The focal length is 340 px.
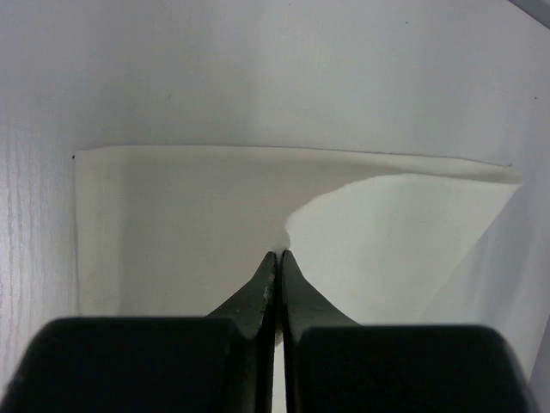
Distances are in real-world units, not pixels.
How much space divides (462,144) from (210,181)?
0.287 meters

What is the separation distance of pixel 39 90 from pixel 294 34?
0.155 meters

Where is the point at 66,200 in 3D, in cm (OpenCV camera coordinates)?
(-11.6, -0.4, 18.1)

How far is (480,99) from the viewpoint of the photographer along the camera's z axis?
14.23 inches

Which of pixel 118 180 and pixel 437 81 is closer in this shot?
pixel 118 180

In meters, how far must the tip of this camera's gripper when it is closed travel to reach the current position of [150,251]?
0.102

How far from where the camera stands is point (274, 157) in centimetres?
24.3

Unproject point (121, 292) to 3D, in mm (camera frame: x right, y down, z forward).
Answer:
(-99, 52, 209)

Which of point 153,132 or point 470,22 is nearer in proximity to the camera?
point 153,132

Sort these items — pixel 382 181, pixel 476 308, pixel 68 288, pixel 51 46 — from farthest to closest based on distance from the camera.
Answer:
pixel 476 308 → pixel 382 181 → pixel 68 288 → pixel 51 46

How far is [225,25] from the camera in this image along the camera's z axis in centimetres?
20.3

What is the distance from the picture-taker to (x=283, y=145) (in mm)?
244

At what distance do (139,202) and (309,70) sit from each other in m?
0.147

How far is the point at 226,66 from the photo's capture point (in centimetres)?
20.9

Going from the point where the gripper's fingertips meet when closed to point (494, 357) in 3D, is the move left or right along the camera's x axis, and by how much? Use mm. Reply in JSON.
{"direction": "right", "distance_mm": 22}

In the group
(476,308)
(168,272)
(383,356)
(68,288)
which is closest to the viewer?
(383,356)

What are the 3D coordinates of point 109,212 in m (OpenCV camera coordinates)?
(-0.099, 0.003, 0.194)

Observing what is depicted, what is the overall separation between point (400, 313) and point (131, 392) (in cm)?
39.7

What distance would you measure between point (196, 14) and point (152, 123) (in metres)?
0.068

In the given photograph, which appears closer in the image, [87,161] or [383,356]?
[383,356]

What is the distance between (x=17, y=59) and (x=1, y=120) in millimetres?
30

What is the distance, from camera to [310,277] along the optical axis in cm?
29.2

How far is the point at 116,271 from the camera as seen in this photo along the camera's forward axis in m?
0.204

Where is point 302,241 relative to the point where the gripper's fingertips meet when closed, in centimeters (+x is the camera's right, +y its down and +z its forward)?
(2.0, 0.9, 12.6)

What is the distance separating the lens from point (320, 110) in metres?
0.254

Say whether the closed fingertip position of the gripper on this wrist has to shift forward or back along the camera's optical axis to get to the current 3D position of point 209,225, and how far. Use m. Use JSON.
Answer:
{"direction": "forward", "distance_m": 0.080}

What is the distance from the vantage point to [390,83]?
11.23 inches
